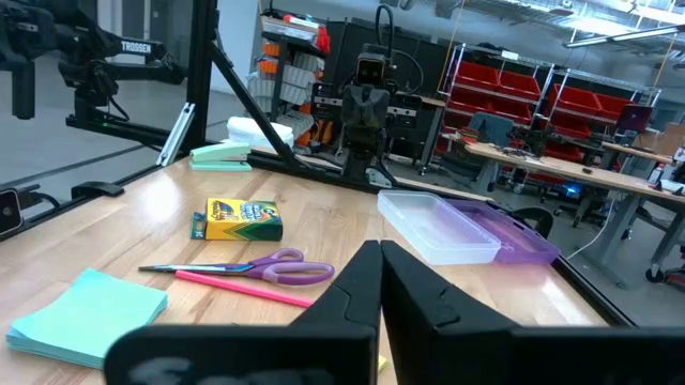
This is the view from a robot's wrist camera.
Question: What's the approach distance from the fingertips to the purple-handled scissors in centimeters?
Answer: 24.6cm

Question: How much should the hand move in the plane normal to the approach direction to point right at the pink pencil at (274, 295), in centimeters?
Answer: left 8.4cm / down 17.1cm

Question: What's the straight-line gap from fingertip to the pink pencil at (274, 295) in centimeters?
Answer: 28.1cm

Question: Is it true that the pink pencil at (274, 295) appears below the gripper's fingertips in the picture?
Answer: yes

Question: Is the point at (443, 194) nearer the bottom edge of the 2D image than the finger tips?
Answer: no

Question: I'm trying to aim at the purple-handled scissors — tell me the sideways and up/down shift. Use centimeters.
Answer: left 9.8cm / down 16.2cm

